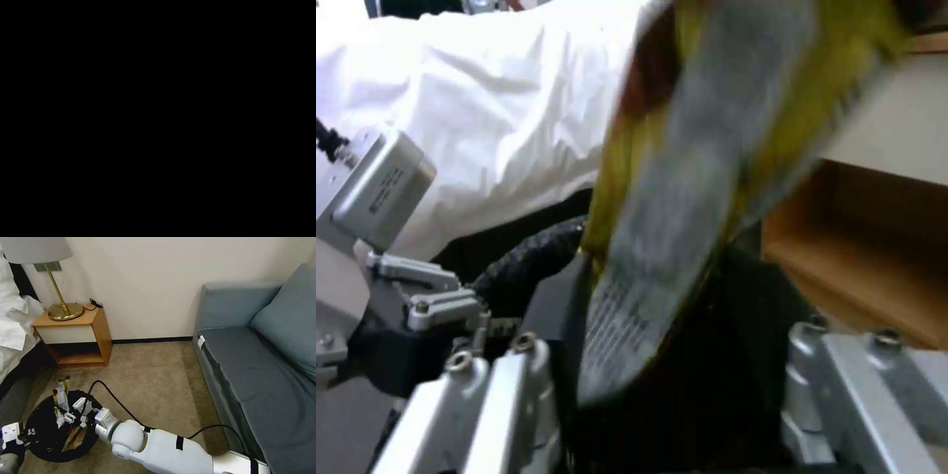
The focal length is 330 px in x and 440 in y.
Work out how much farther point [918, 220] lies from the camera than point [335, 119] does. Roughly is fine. 39 cm
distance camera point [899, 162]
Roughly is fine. 55 cm
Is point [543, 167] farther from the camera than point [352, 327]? yes
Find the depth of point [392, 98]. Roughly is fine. 43 cm
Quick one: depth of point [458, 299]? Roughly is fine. 19 cm
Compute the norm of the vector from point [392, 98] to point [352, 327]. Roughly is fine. 38 cm
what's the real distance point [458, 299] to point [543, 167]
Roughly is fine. 36 cm
